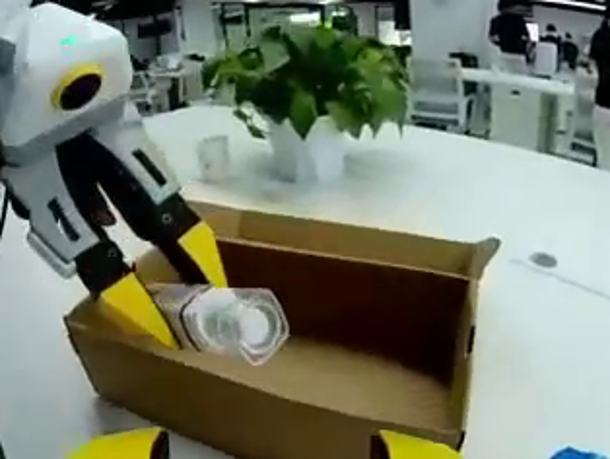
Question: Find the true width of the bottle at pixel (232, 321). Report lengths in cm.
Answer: 2.9

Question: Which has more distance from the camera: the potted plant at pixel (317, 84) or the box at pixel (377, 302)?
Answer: potted plant

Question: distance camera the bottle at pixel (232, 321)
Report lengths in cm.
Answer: 17.0

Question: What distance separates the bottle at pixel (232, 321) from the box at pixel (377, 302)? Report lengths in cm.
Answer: 20.3

